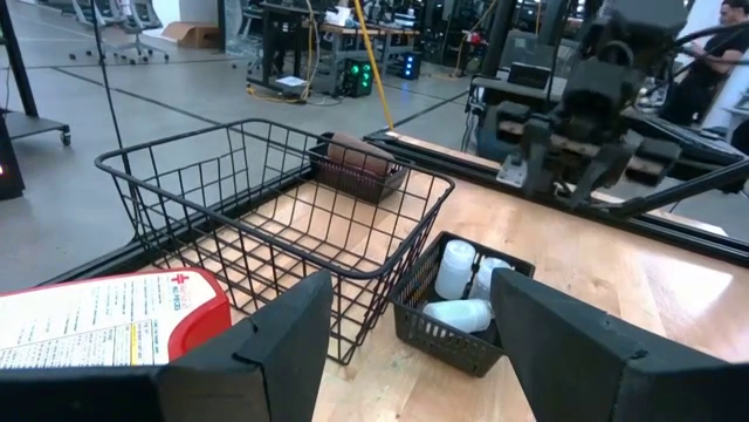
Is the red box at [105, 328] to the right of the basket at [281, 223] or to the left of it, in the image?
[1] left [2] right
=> 1
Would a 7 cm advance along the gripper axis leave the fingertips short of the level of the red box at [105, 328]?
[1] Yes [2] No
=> 1
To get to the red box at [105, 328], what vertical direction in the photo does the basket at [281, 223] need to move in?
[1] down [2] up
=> 1
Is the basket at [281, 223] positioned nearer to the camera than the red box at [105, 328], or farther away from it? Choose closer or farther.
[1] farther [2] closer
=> 1
